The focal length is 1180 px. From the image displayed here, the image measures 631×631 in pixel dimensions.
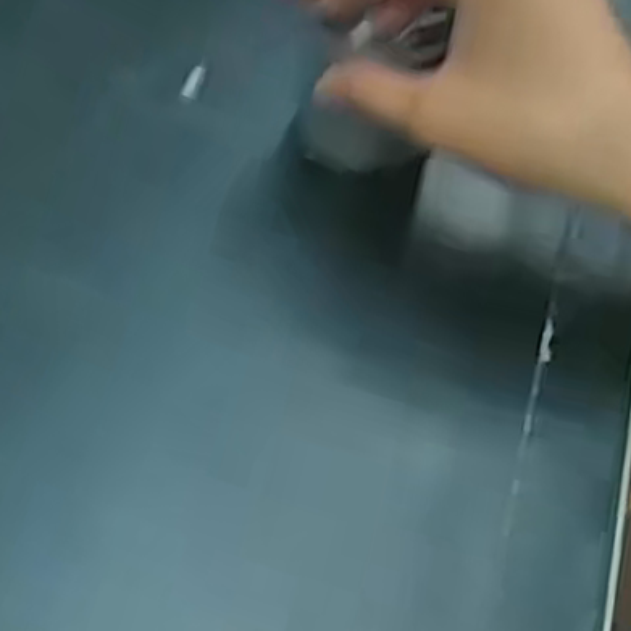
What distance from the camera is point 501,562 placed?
1.051 feet

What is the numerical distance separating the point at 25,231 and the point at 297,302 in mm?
94

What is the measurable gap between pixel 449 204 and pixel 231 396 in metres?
0.119

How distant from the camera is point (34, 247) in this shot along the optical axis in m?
0.380

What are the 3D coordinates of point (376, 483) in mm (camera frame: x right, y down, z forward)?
(17, 46, 334)

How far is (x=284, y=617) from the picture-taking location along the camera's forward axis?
30.5 centimetres

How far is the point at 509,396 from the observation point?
36.4 centimetres

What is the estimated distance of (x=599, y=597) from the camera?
1.020 ft

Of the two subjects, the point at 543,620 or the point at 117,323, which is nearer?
the point at 543,620

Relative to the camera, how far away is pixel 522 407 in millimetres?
358

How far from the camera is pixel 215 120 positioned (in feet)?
1.373

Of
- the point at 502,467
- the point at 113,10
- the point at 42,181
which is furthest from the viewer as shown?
the point at 113,10

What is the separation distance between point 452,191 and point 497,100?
0.084 meters

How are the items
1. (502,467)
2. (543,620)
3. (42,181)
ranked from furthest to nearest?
(42,181) > (502,467) > (543,620)

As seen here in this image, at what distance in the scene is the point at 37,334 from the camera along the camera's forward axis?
35.4cm

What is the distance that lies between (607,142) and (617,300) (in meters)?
0.076

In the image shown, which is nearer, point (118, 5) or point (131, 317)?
point (131, 317)

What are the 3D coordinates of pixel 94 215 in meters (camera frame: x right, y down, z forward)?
(-0.074, -0.034, 0.391)

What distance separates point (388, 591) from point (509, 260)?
14.5 centimetres

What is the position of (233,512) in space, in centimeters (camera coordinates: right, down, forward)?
(-2.2, 5.3, 32.2)

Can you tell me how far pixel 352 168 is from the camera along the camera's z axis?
416 mm

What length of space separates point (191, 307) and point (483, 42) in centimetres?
11.7
